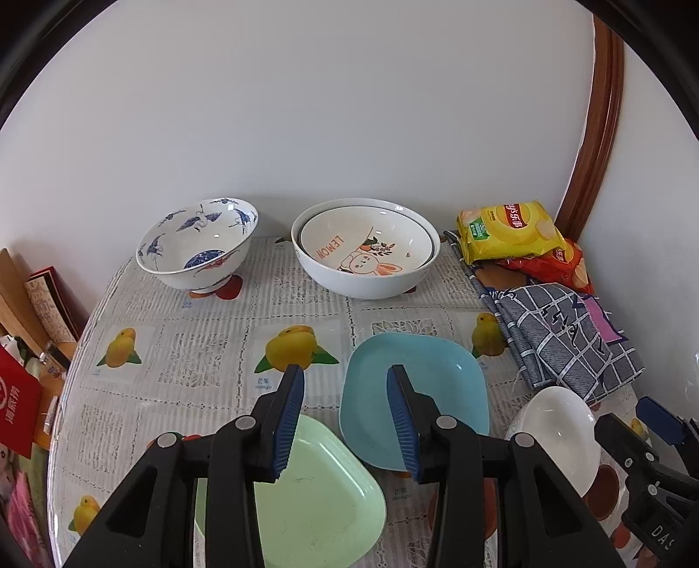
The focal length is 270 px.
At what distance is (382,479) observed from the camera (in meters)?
0.200

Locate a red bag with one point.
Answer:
(22,402)

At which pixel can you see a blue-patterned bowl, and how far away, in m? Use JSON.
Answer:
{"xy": [197, 245], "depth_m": 0.375}

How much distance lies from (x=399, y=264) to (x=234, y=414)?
287mm

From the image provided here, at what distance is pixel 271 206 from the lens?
0.415 m

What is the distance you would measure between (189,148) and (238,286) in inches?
9.49

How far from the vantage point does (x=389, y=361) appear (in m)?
0.278

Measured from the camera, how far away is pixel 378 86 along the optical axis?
29.8 centimetres

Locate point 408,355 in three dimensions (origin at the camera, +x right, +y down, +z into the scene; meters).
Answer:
(0.068, 0.054, 0.280)

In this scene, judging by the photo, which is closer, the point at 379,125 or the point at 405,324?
the point at 405,324

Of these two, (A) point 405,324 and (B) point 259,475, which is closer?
(B) point 259,475

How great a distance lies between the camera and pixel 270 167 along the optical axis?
37.0cm

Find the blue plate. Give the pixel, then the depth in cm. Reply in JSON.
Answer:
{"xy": [448, 379], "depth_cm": 26.6}

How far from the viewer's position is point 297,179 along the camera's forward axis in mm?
392

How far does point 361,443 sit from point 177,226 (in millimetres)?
396

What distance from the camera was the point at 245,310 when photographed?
32.5cm

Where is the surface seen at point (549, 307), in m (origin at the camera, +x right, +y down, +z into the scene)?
(0.285, 0.004, 0.296)

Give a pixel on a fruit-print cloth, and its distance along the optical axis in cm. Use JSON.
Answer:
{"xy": [184, 350], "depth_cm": 27.7}

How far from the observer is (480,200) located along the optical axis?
0.452m

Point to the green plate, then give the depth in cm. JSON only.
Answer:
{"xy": [323, 503], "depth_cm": 17.7}

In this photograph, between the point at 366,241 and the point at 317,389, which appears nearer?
the point at 317,389

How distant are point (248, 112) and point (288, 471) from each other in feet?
1.459
